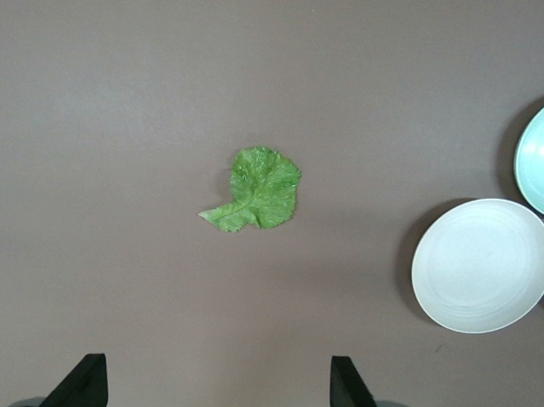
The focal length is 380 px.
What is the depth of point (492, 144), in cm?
59.3
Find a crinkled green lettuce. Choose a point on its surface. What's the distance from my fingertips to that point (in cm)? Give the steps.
Where the fingertips would meet: at (218, 377), depth: about 16.4 cm
Crinkled green lettuce: at (264, 176), depth: about 59.8 cm
Forward = object depth - fingertip depth = 59.8 - 16.4 = 43.4 cm
Right of the fingertips: about 4.5 cm
Down from the fingertips: about -15.3 cm
Total distance = sqrt(forward^2 + right^2 + down^2) = sqrt(43.4^2 + 4.5^2 + (-15.3)^2) = 46.2 cm
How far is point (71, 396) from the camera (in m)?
0.12
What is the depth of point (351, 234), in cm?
62.6
